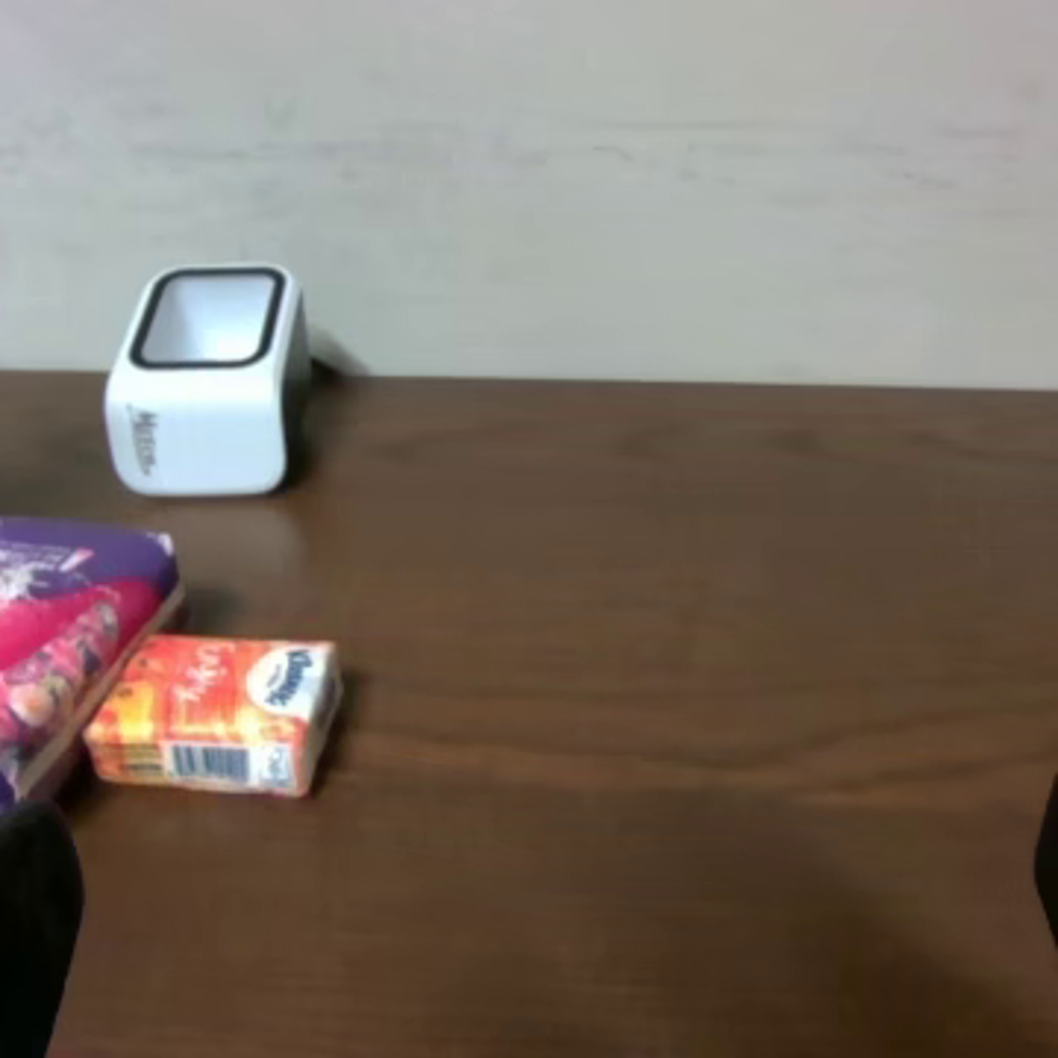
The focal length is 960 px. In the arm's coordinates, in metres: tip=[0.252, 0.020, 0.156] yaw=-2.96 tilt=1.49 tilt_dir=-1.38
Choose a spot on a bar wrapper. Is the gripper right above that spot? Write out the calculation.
Bar wrapper: pixel (216, 709)
Spot straight below the gripper: below the image
Offset right in the image: about -0.108 m
Offset up in the image: about 0.171 m
Image right, in the arm's axes = (cos(yaw), sin(yaw)) = (cos(-2.96), sin(-2.96)) = (-0.984, -0.181)
Image up, in the arm's axes = (-sin(yaw), cos(yaw)) = (0.181, -0.984)
Move = offset right * image right + offset up * image up = -0.108 * (-0.984, -0.181) + 0.171 * (0.181, -0.984) = (0.137, -0.149) m
Target = tip + move = (0.252, 0.020) + (0.137, -0.149) = (0.389, -0.129) m
Distance to move = sqrt(0.137^2 + (-0.149)^2) = 0.202 m
Lined up (within 0.02 m)? 0.202 >= 0.02, so no
